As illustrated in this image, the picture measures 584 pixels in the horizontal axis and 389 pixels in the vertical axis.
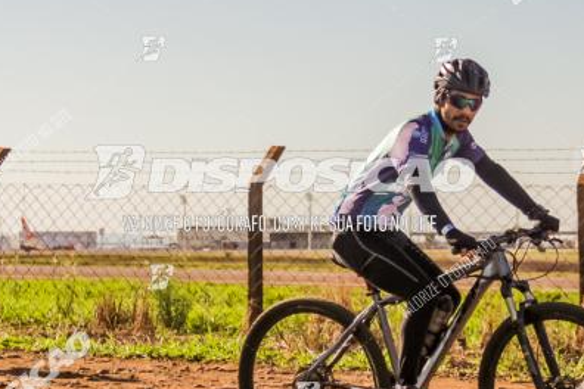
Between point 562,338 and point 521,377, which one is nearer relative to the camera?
point 562,338

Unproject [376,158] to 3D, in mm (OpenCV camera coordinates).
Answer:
(460, -195, 5518)

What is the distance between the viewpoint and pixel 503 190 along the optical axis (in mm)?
5435

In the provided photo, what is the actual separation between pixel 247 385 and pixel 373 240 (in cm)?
116

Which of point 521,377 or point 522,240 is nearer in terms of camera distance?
point 522,240

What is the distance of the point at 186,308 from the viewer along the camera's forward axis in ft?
40.0

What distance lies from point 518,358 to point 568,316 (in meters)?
0.43

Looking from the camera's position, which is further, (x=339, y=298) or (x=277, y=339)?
(x=339, y=298)

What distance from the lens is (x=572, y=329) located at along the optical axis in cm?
516

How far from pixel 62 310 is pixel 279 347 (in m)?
7.60

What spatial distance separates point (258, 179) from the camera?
11504mm

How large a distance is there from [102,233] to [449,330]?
10524 mm

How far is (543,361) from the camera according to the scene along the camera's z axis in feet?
17.1

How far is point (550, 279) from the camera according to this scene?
24872 mm

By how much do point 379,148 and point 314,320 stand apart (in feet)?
3.52

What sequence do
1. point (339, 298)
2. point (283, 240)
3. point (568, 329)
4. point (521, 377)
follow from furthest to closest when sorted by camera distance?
point (283, 240) → point (339, 298) → point (521, 377) → point (568, 329)

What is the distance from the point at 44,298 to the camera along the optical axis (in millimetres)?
15637

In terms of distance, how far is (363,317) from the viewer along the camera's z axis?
5.55 meters

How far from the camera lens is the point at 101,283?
18.7 m

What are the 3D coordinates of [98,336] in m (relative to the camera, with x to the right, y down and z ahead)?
(-2.19, 1.61, 11.49)

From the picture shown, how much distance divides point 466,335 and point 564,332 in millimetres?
5768

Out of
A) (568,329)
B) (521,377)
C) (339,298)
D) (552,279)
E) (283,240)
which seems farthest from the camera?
(283,240)

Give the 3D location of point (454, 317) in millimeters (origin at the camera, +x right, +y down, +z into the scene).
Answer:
(863, 653, 5389)
